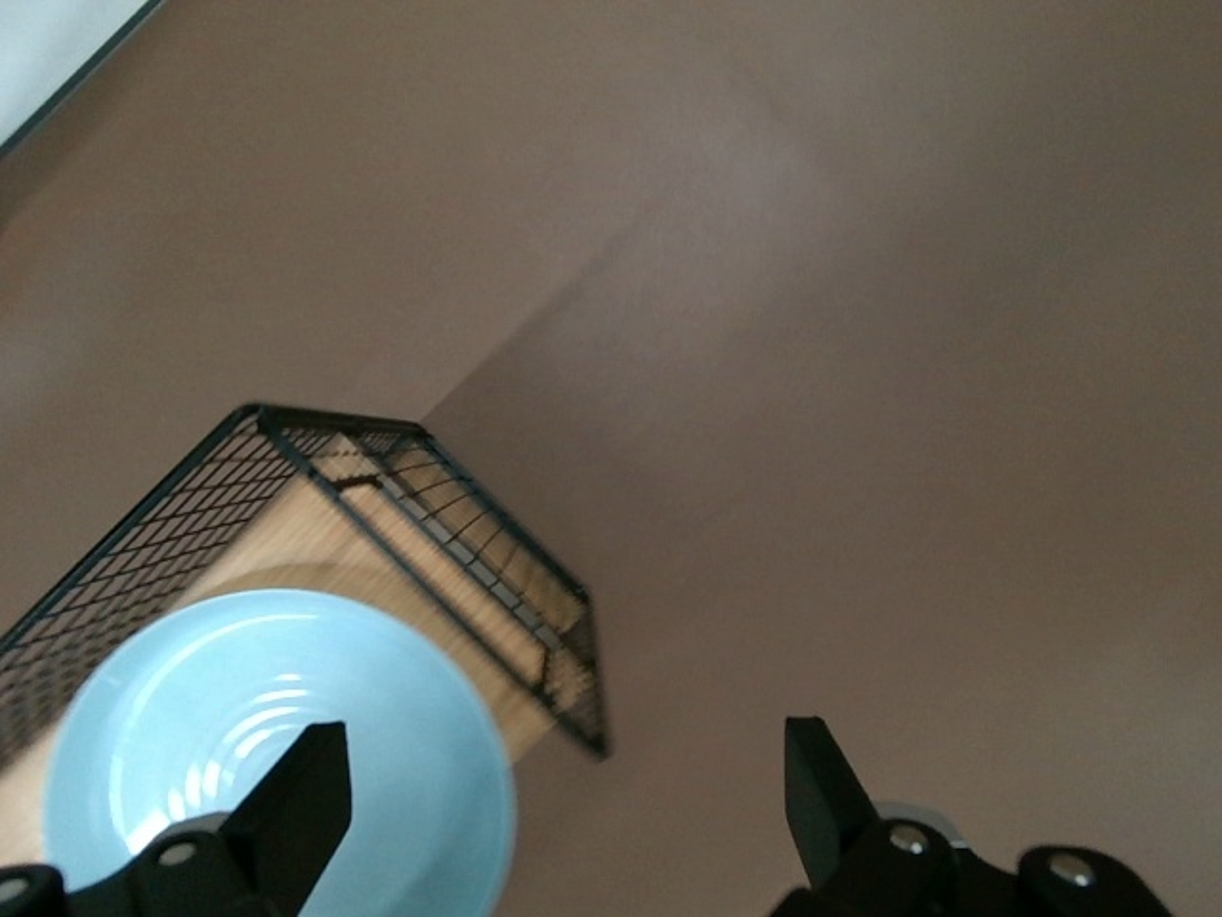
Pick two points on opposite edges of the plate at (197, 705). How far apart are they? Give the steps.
True span: about 17.8 cm
Edge pixels: (62, 725), (510, 776)
Span in the image = sqrt((510 - 62)^2 + (776 - 725)^2) = 451 px
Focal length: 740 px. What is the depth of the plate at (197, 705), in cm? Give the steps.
Distance = focal length * true span / span in the image = 740 * 17.8 / 451 = 29.2 cm
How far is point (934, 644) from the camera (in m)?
0.50
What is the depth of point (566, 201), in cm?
47.2
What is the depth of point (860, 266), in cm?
48.1
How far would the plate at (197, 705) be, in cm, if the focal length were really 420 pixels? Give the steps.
Distance = focal length * true span / span in the image = 420 * 17.8 / 451 = 16.6 cm
